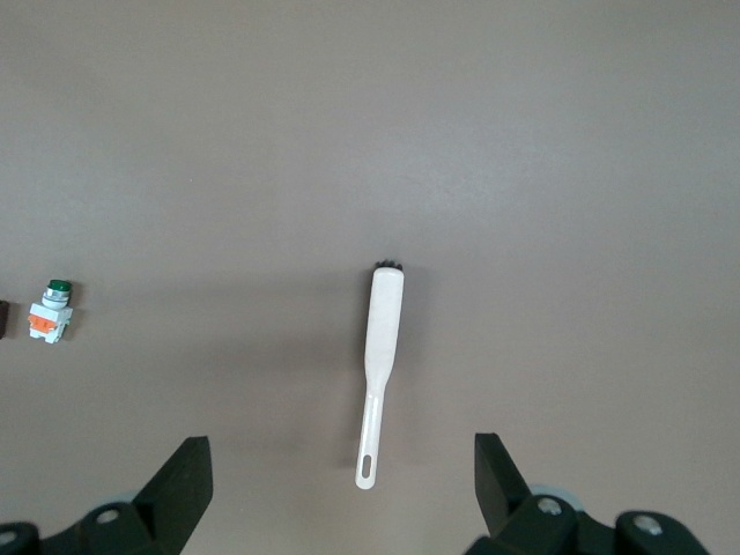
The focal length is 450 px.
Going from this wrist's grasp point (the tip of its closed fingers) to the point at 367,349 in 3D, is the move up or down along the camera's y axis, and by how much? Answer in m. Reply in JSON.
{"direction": "down", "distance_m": 0.031}

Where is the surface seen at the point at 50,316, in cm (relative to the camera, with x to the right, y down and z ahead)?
(-42.9, 4.9, 59.0)

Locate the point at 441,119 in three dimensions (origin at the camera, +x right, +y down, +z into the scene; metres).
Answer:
(0.088, -0.205, 0.574)

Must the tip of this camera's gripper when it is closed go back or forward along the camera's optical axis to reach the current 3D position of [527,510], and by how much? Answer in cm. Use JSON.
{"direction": "back", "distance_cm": 5.6}

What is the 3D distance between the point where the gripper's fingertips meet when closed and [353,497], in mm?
551

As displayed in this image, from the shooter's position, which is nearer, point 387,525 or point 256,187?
point 256,187

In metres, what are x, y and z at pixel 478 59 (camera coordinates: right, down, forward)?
(0.133, -0.279, 0.563)

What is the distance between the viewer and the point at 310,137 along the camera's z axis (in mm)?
580

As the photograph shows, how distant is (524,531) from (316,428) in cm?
57.2

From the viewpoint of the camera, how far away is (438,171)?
1.915 feet

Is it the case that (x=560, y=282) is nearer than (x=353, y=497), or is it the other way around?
(x=560, y=282)

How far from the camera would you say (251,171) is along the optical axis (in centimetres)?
58.8

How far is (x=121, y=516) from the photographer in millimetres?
106

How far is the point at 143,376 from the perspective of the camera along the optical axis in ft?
2.065

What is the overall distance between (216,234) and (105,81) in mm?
240

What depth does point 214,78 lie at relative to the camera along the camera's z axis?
572mm

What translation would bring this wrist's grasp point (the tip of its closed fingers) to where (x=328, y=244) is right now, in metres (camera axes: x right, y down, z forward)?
(-0.048, -0.106, 0.436)

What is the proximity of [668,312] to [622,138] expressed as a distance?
24.4cm

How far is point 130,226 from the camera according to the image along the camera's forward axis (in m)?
0.601

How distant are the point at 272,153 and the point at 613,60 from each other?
0.451 meters

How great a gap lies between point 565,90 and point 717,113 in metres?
0.197

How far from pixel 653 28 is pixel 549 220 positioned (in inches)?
10.49

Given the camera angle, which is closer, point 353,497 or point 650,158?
point 650,158

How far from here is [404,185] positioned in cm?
58.7

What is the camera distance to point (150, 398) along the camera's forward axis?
0.634m
